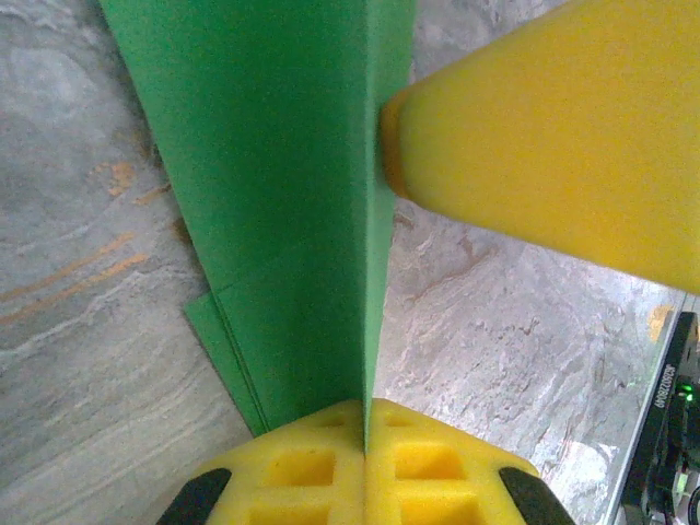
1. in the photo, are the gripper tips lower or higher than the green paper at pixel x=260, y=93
lower
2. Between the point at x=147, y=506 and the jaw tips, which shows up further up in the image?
the jaw tips
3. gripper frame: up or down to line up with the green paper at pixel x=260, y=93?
up
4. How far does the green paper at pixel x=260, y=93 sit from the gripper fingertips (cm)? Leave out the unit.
6.9
